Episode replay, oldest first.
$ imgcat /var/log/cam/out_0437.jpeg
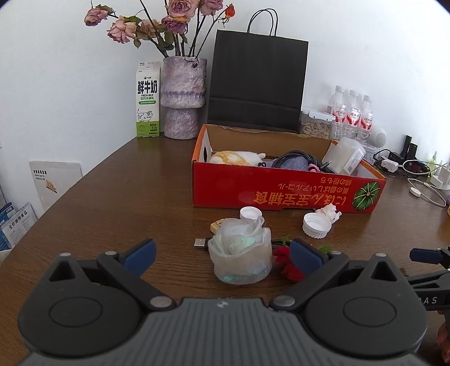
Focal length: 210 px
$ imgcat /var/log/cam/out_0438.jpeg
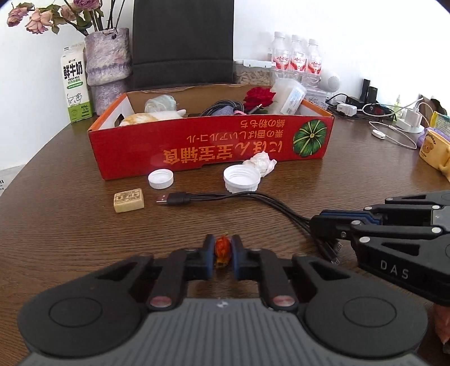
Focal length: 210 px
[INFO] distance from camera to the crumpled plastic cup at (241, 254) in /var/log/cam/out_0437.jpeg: 16.7 centimeters
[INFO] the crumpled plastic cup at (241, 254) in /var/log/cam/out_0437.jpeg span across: 5.4 centimeters
